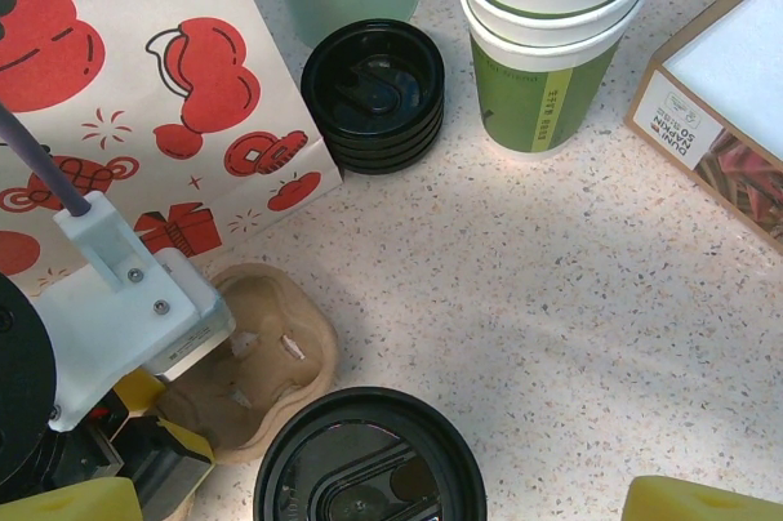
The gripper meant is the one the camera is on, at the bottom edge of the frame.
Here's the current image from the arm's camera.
The left/right displacement of the box at pixel (707, 108) relative to the tool tip is 17 centimetres right.
Depth-wise, along the approach, the black lid at pixel (372, 508) lies in front of the fingers by 6 centimetres.
The camera is separated from the box at pixel (707, 108) by 26 centimetres.
In the eye-in-hand camera, the up/down gap between the gripper's aim and the black lid at pixel (372, 508) is 7 centimetres down.
In the gripper's frame, the box at pixel (707, 108) sits relative to its pointing line, up or down, at 5 centimetres up.
